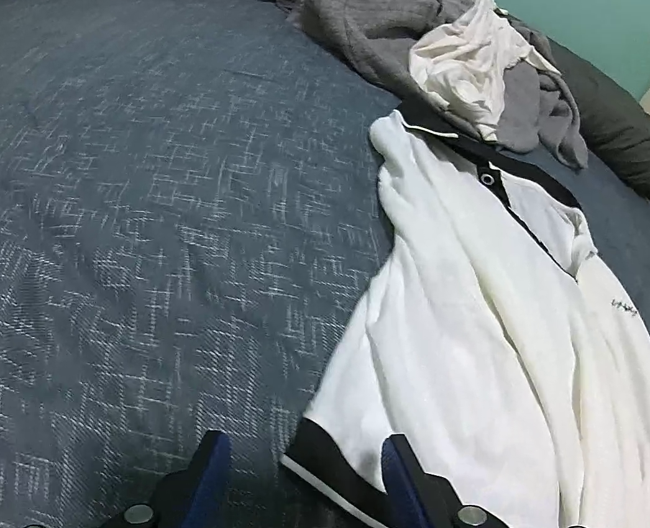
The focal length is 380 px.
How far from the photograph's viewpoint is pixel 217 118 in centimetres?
23.8

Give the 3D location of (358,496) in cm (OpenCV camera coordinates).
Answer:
(1.3, 8.1, 11.8)

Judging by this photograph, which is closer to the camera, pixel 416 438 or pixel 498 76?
pixel 416 438

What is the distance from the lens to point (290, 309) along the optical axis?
0.164 meters

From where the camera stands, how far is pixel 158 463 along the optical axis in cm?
10.5

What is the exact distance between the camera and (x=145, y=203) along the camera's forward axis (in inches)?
6.75

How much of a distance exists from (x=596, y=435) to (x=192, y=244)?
0.839 feet

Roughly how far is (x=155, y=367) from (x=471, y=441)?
0.133m

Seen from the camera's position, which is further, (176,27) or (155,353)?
(176,27)

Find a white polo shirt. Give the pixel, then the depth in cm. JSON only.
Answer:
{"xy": [489, 319], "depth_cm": 19.5}

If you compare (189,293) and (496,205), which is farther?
(496,205)

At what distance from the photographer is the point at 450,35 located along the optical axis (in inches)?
15.81

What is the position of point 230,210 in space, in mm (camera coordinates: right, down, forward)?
(-47, -28, 188)

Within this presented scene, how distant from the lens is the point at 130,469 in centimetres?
10.0

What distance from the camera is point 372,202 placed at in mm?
236

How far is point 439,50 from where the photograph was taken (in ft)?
1.307

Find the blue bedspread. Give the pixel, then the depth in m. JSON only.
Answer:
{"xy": [53, 225], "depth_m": 0.145}

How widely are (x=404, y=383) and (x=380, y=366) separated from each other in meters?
0.013

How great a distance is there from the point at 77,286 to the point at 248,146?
0.136 metres
